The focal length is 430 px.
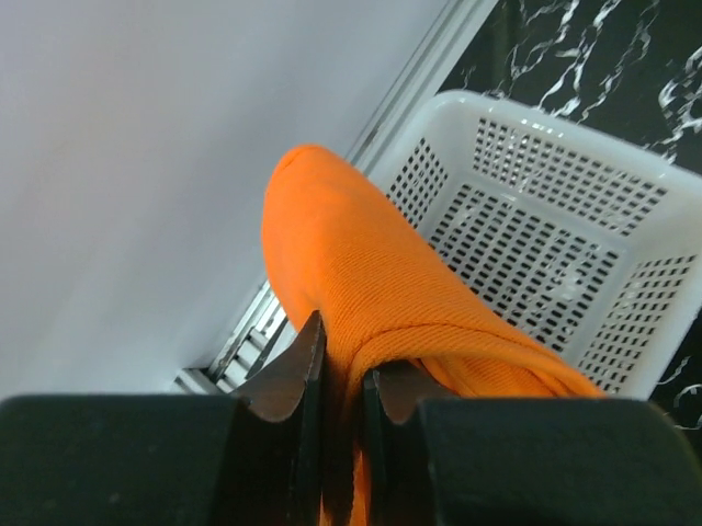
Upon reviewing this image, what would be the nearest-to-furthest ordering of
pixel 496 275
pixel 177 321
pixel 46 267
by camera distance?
pixel 46 267, pixel 496 275, pixel 177 321

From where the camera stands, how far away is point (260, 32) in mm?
368

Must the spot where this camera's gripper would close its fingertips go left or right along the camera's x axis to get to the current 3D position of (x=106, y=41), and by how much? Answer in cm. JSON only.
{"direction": "left", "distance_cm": 16.0}

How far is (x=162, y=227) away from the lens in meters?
0.400

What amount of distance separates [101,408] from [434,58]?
0.581m

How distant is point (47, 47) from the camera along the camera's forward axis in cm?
25.7

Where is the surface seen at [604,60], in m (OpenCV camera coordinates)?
(0.272, -0.222, 0.455)

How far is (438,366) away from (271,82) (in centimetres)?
38.0

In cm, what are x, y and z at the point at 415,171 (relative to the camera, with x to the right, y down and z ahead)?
(6.1, -9.3, 41.8)

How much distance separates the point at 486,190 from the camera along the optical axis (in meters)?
0.459

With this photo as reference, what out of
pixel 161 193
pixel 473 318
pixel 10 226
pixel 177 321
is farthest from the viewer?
pixel 177 321

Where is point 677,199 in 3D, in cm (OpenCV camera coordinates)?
(25.1, -5.2, 32.6)

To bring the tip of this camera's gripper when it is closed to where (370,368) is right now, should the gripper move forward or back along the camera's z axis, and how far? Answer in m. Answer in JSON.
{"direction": "back", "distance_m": 0.054}

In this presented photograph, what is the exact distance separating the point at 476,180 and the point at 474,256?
0.083 meters

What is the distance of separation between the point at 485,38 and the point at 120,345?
1.761ft

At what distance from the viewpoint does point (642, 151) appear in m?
0.328

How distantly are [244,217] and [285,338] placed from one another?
153 mm

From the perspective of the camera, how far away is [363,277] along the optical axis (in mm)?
115

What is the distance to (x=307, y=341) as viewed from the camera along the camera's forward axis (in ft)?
0.364

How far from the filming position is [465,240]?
457 millimetres

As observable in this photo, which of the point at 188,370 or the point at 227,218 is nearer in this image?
the point at 227,218

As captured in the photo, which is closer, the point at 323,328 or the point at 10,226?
the point at 323,328

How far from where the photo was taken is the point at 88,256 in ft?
1.167

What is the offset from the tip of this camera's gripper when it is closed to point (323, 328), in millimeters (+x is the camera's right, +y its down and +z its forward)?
(-6, -2, -32)

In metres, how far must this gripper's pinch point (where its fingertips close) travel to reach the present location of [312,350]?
0.045

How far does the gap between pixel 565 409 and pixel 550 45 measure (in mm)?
555

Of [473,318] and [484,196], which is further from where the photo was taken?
[484,196]
